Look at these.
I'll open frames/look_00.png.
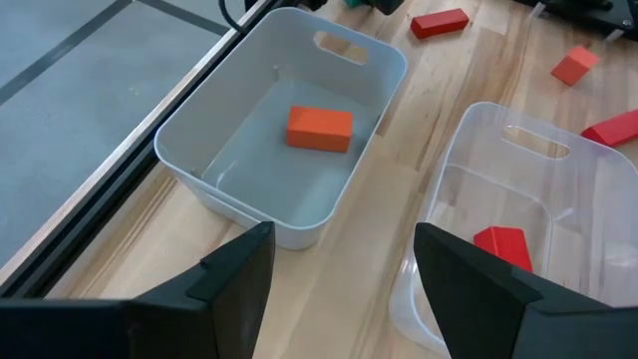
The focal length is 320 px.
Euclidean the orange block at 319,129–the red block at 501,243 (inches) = 7
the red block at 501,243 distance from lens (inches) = 10
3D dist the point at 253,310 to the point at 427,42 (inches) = 17
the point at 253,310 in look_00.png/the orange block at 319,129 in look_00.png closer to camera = point at 253,310 in look_00.png
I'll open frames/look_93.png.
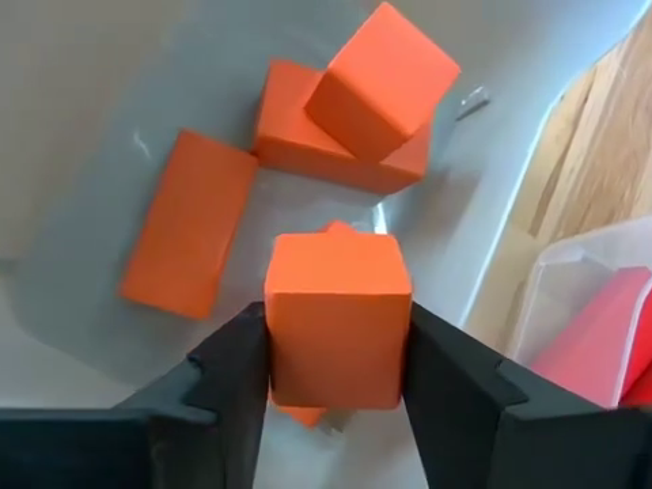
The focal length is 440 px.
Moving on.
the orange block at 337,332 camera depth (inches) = 3
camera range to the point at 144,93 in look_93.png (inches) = 6
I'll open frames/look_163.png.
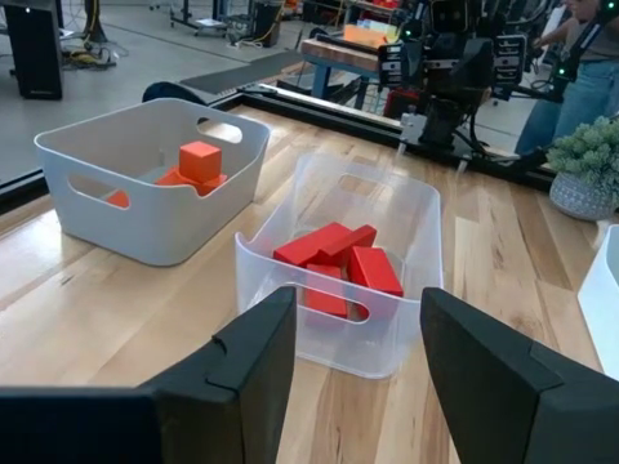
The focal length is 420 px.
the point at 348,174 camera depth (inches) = 17
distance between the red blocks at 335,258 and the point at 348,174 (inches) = 4
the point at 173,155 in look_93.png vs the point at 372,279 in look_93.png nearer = point at 372,279 in look_93.png
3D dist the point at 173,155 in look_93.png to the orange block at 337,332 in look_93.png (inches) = 4
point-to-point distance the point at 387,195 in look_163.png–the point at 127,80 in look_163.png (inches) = 140
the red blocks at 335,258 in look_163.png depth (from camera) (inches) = 15
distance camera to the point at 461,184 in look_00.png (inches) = 13
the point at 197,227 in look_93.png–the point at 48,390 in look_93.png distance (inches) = 3
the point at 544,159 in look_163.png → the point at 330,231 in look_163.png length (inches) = 20
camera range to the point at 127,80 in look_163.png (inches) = 134
